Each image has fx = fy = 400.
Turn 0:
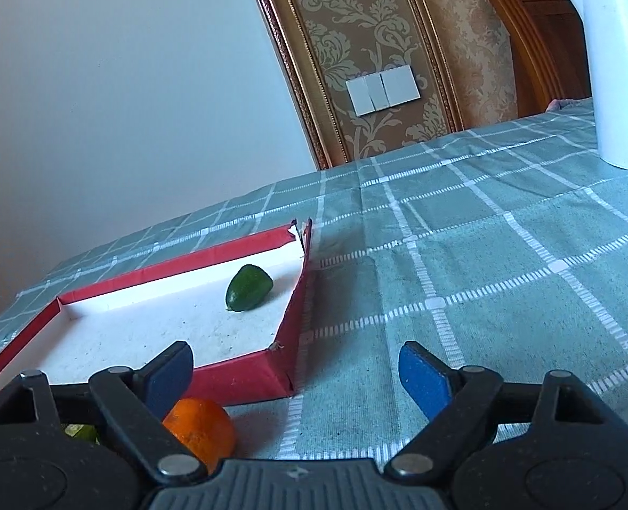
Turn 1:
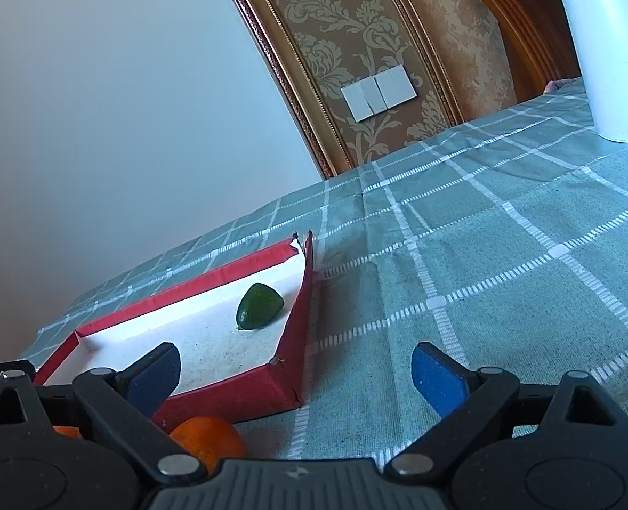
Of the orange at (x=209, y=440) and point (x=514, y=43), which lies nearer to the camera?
The orange at (x=209, y=440)
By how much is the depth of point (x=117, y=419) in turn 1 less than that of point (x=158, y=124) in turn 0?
0.799 metres
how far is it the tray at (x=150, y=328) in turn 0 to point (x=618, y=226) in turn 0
Approximately 0.405 metres
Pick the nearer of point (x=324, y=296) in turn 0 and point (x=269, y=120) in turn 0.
Point (x=324, y=296) in turn 0
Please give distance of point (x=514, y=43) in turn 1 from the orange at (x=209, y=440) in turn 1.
Approximately 1.117 metres
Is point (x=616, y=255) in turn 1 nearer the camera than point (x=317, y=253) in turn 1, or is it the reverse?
Point (x=616, y=255) in turn 1
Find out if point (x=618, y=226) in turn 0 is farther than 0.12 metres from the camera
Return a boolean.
True
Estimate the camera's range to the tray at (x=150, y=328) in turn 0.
Approximately 0.339 metres
